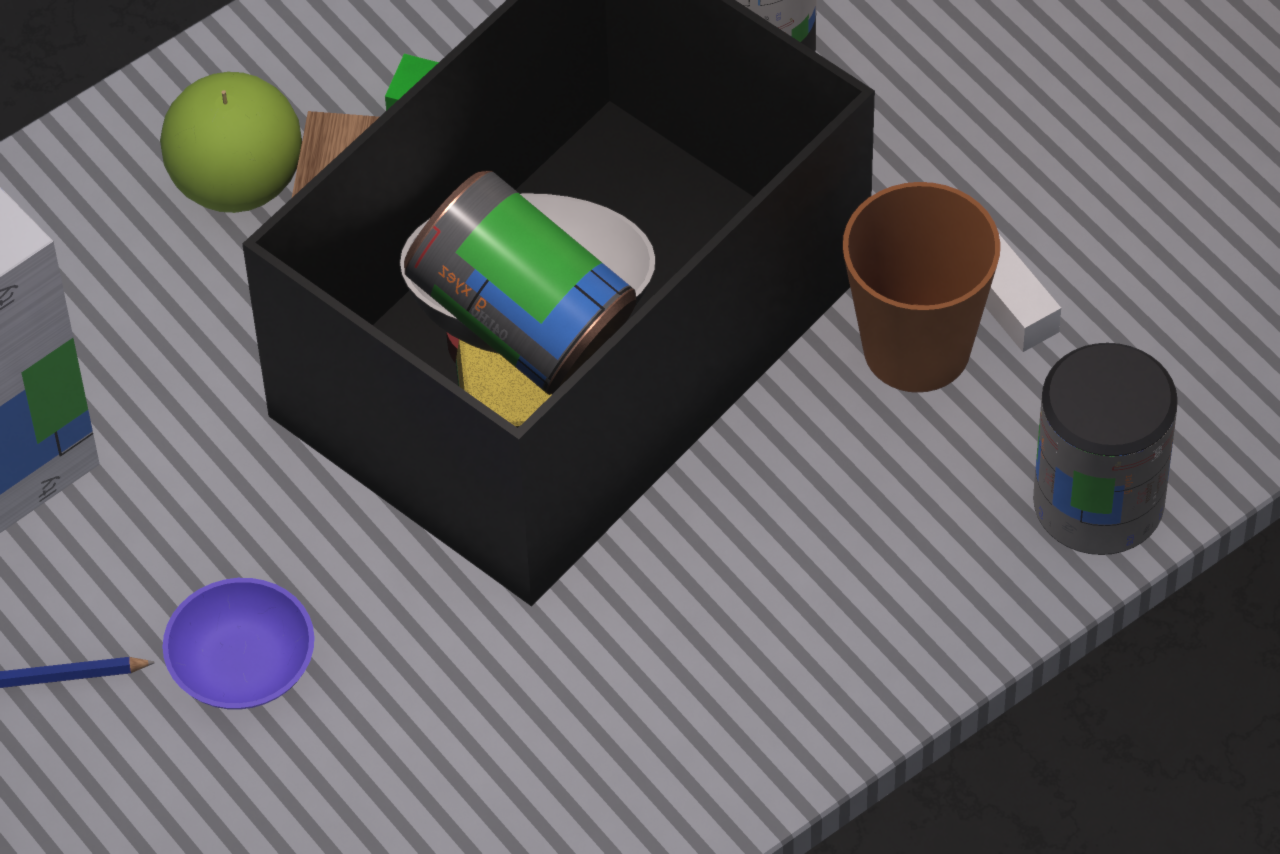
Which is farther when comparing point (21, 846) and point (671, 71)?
point (671, 71)

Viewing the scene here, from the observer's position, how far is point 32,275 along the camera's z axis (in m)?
2.61

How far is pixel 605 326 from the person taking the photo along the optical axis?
2628mm

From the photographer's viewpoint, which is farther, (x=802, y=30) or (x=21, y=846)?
(x=802, y=30)

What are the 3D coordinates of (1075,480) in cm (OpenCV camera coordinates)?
(23.9, 2.9, 268.2)

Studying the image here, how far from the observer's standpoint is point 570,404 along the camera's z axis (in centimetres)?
261.8

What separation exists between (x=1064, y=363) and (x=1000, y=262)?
15.7cm

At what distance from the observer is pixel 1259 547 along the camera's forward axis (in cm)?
357.3

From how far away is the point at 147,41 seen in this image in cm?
385.3

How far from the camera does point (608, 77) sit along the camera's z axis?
114.25 inches

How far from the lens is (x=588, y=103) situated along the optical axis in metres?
2.90

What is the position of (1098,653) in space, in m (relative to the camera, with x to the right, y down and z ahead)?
(0.330, 0.163, 3.526)

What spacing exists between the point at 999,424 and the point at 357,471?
36.7 centimetres

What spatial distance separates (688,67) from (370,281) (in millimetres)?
222

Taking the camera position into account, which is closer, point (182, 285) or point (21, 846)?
point (21, 846)

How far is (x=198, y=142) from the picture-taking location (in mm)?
2829

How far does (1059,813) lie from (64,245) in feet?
3.08
